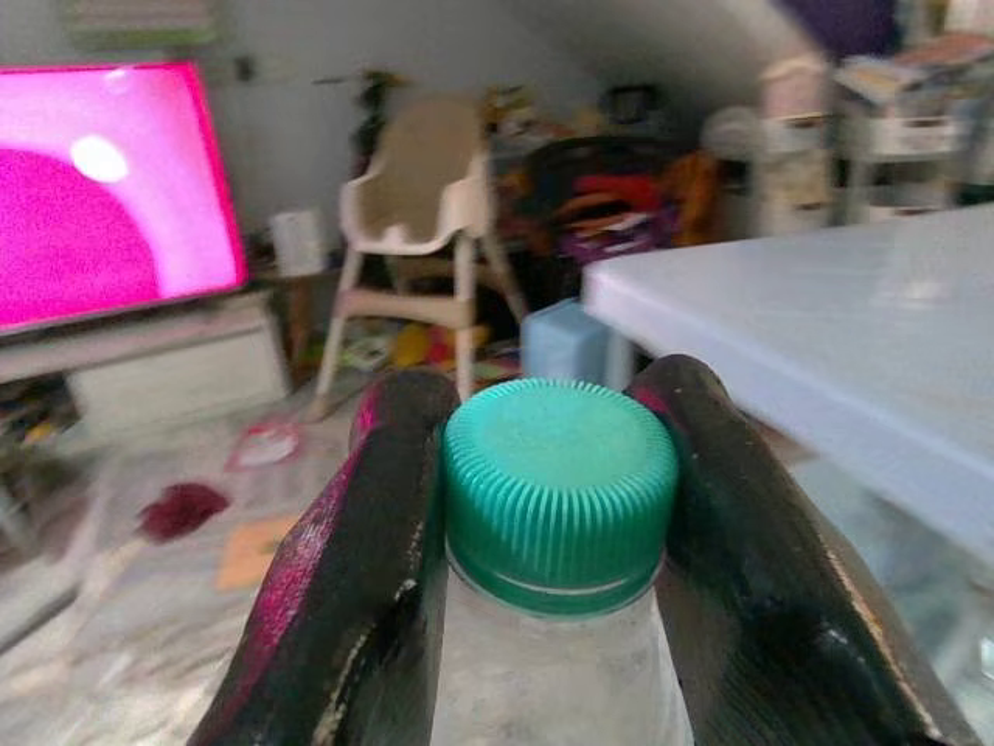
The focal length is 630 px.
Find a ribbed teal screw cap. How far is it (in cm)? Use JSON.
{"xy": [561, 467], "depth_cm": 7.4}
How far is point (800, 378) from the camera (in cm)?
38.9
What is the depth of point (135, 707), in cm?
105.6
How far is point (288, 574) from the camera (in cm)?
6.1
